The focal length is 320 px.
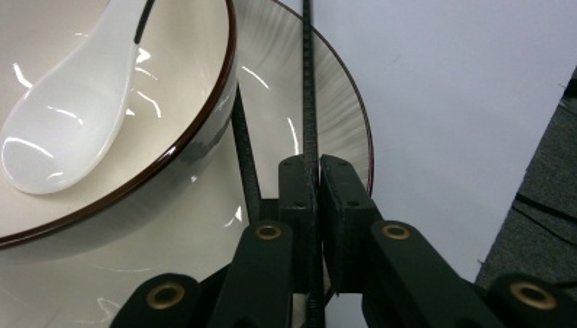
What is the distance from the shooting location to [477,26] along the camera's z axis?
0.624ft

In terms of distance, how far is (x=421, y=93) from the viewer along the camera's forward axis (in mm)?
168

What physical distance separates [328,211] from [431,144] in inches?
3.85

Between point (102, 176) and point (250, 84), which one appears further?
point (250, 84)

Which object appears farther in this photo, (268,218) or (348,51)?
(348,51)

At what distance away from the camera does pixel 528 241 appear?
92.1cm

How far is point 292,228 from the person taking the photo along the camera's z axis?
0.246 feet

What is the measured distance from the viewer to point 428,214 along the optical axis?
0.14m

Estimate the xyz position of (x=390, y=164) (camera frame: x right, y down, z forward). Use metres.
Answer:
(0.049, 0.000, 0.152)

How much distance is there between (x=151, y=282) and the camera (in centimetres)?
5.6

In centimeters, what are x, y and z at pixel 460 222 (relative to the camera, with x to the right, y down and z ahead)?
(7.8, 2.7, 14.3)

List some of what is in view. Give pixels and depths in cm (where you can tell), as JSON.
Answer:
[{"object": "chopsticks", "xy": [308, 103], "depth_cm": 11.3}, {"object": "plate", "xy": [326, 97], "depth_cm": 14.1}, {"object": "glossy white spoon", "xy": [68, 109]}]

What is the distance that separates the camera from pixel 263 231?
0.233ft

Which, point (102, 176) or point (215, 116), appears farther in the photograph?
point (102, 176)

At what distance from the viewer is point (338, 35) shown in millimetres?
178

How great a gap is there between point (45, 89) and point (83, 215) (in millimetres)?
84

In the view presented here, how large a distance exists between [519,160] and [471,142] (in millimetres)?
25

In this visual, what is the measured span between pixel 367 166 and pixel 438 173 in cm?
5.7
